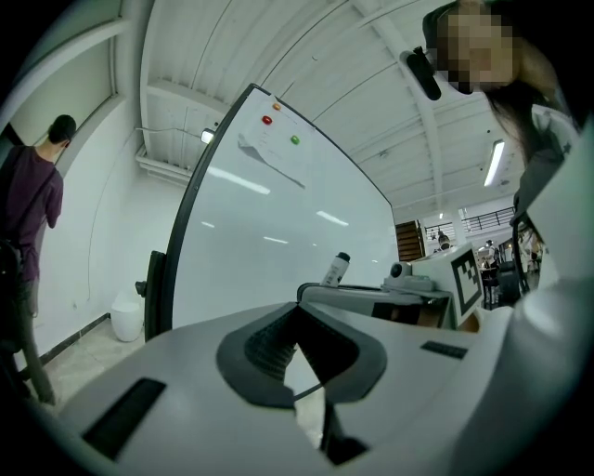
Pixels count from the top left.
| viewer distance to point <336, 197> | 316 mm |
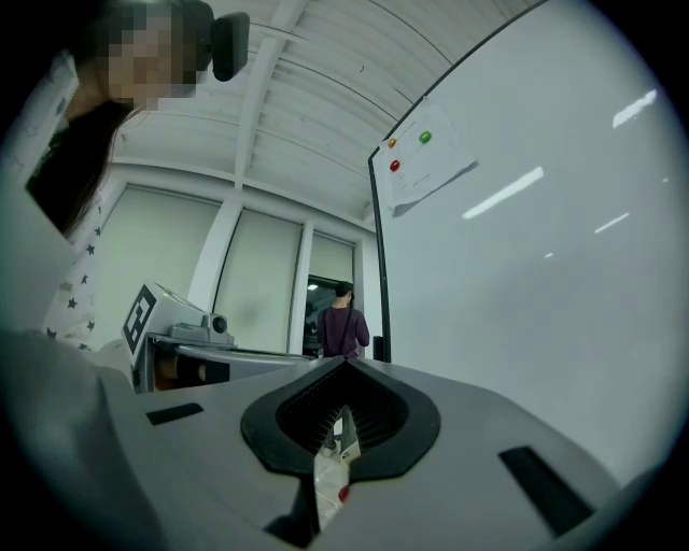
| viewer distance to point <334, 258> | 1998 mm |
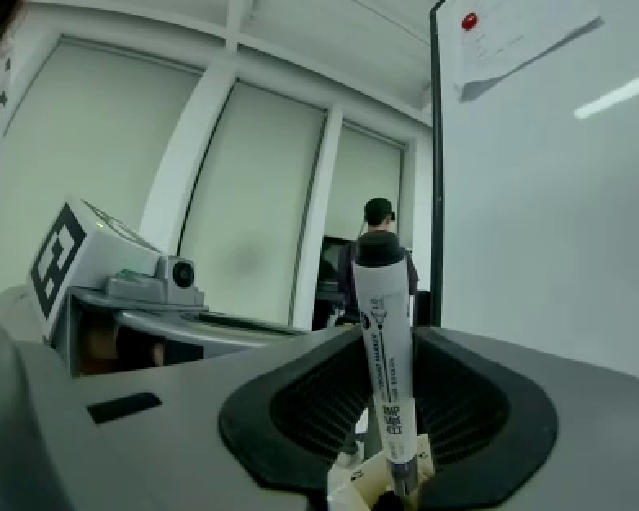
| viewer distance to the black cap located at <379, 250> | 91 mm |
